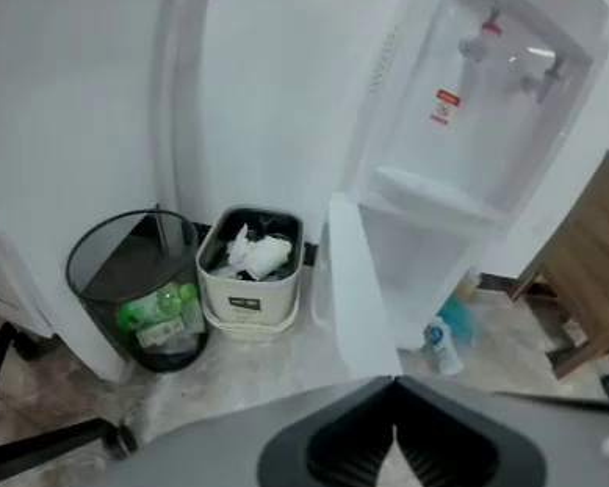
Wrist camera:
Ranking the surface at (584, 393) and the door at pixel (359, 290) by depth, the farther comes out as the surface at (584, 393).
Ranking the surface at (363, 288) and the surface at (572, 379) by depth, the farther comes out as the surface at (572, 379).
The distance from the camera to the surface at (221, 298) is 451 millimeters.
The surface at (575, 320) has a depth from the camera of 422 millimeters.
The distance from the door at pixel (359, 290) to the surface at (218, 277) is 294 millimeters.
